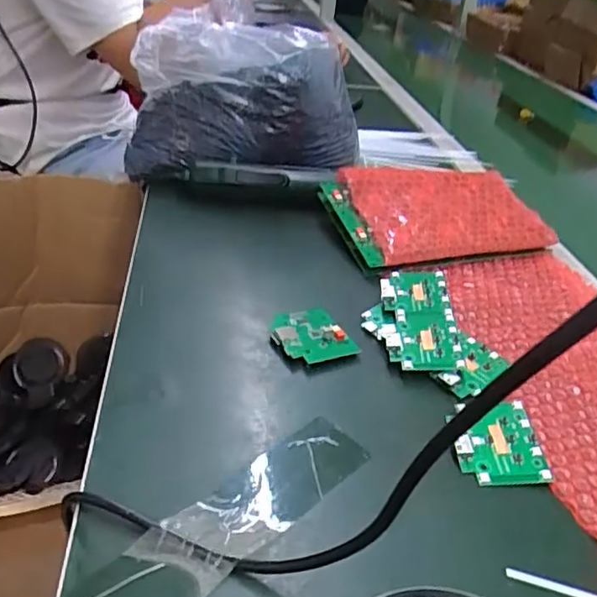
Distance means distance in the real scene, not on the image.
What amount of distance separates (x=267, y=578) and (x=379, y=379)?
0.170m

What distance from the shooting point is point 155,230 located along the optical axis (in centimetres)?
59.6

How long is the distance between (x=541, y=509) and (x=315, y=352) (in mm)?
175

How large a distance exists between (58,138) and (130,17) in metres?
0.284

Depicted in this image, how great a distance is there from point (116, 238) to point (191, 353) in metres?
0.540

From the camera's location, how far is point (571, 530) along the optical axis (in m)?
0.327

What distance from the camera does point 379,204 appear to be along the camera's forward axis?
0.579 metres

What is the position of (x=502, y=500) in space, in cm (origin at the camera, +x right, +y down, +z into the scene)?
(11.7, 11.5, 34.1)

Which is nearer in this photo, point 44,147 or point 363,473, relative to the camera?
point 363,473

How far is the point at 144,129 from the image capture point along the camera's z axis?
67.0 cm

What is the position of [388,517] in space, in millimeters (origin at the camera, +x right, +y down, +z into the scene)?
(35, 86, 234)

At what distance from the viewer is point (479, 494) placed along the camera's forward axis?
34.4 cm

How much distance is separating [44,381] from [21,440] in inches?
4.36

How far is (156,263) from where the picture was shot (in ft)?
1.797

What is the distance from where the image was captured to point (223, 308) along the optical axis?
0.479 meters

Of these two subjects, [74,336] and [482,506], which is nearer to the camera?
[482,506]

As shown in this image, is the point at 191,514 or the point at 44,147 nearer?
the point at 191,514

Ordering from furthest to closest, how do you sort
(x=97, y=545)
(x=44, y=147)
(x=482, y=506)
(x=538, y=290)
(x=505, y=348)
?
(x=44, y=147), (x=538, y=290), (x=505, y=348), (x=482, y=506), (x=97, y=545)

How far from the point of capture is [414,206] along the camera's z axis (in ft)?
1.904

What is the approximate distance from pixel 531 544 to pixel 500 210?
1.276ft

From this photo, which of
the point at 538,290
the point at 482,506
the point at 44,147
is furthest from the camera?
the point at 44,147

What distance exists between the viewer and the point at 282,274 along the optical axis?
53.7 cm

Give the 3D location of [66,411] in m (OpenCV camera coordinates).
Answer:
(-0.361, 0.175, 0.935)
